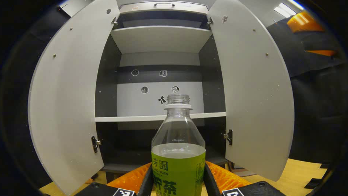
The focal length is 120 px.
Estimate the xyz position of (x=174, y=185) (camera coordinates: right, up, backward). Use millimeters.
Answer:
(-1, -97, -86)

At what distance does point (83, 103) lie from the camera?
0.830 feet

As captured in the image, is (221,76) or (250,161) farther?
(221,76)

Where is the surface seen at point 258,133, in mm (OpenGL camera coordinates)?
(205, -92, -222)

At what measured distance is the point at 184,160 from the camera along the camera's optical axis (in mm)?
92

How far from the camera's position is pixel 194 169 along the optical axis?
9.3 cm

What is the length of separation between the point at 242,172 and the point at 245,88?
0.393 meters

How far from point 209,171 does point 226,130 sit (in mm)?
307

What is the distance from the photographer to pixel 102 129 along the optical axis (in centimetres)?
35.0

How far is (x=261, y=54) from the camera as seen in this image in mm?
209

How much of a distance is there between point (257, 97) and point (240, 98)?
0.227 ft

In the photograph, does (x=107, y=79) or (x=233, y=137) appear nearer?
(x=233, y=137)

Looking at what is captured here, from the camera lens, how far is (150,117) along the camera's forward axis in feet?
1.101

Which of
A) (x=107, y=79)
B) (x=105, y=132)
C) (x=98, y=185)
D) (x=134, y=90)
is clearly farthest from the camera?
(x=134, y=90)

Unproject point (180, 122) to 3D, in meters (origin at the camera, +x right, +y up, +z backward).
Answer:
(0.006, -0.027, -0.115)

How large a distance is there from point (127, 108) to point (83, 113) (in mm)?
336

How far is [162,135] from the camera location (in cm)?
11.1

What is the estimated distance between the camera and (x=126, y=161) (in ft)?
1.204

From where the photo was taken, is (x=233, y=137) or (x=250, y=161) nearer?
(x=250, y=161)

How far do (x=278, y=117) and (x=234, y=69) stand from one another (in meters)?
0.215

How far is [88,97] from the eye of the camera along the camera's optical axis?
0.927ft

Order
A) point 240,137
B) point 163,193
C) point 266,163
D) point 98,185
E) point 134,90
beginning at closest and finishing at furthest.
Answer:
point 98,185, point 163,193, point 266,163, point 240,137, point 134,90

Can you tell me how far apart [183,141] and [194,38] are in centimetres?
58.9
